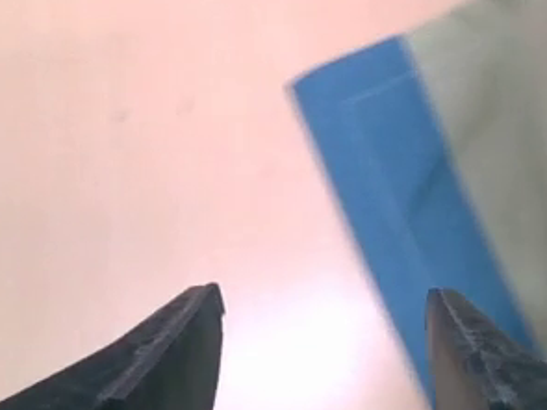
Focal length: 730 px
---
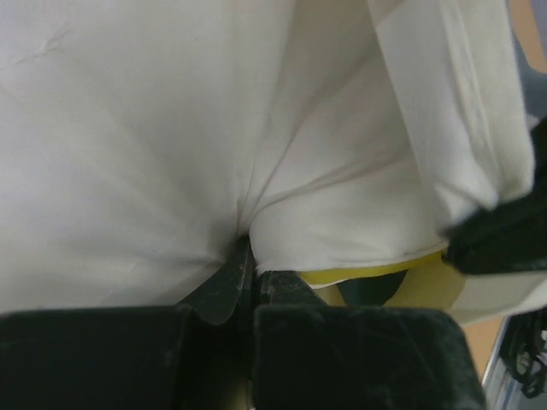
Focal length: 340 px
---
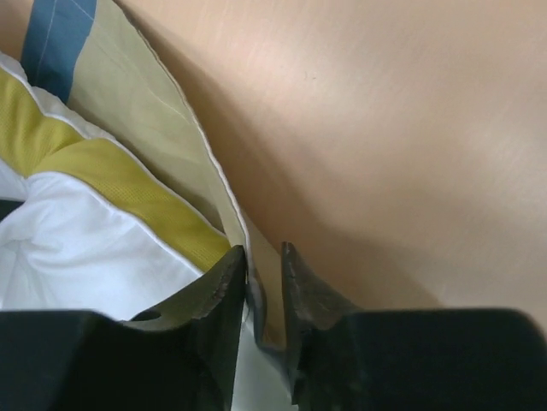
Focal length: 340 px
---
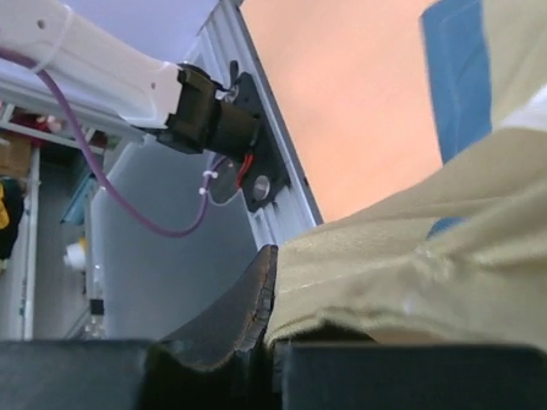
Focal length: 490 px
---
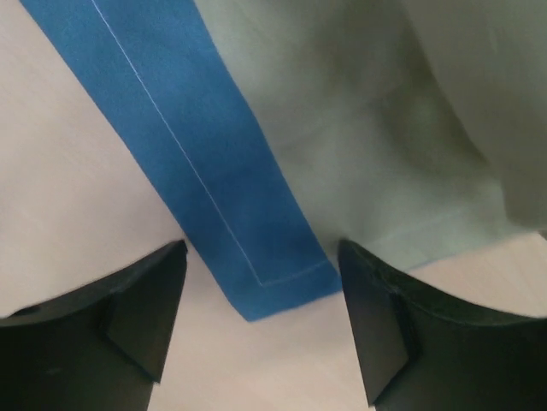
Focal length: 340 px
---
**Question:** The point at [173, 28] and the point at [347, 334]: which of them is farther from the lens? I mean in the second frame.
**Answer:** the point at [173, 28]

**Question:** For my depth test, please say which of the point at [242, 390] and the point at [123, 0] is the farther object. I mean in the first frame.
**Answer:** the point at [123, 0]

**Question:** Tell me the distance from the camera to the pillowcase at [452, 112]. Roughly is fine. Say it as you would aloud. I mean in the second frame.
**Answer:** five inches

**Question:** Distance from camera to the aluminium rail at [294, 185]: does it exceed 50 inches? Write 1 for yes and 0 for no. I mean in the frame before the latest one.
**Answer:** 0

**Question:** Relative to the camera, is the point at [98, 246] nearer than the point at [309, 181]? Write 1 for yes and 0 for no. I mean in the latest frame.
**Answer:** 0

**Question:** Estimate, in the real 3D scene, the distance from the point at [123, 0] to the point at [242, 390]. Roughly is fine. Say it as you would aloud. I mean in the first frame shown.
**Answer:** eight inches

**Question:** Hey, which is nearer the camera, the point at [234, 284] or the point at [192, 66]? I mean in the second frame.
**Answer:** the point at [234, 284]

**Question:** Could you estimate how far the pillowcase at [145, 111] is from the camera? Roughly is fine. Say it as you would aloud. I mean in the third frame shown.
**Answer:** eight inches

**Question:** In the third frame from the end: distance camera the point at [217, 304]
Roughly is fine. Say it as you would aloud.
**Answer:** three inches

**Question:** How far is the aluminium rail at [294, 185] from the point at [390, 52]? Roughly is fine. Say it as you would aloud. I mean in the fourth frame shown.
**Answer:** seven inches

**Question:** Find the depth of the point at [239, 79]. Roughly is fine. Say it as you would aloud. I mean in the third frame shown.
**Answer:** seven inches

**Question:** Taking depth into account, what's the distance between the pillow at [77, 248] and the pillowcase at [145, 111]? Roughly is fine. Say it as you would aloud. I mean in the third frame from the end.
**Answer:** three inches

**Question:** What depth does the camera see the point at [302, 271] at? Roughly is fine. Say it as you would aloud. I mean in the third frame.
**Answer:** four inches

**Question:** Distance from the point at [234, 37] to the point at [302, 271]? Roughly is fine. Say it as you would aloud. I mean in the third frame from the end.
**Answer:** five inches

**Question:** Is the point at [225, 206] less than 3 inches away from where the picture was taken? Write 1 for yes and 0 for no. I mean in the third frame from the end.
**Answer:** 0

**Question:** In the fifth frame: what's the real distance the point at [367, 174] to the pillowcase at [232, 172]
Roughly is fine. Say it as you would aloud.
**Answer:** two inches

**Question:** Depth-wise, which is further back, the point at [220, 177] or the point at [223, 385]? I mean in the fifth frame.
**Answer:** the point at [223, 385]

